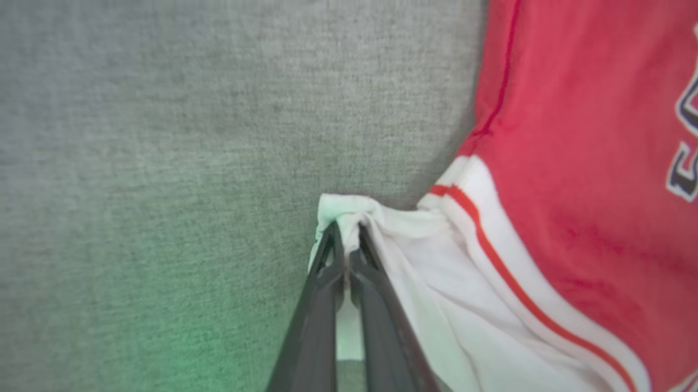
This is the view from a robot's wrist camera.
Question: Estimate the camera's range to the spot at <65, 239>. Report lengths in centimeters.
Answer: 7.6 cm

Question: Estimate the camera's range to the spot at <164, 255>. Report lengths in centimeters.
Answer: 8.0 cm

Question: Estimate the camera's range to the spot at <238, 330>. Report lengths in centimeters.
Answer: 8.7 cm

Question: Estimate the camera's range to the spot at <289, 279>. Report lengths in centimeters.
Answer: 9.0 cm

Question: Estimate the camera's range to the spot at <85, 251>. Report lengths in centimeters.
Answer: 7.7 cm

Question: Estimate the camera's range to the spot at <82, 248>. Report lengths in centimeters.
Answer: 7.7 cm

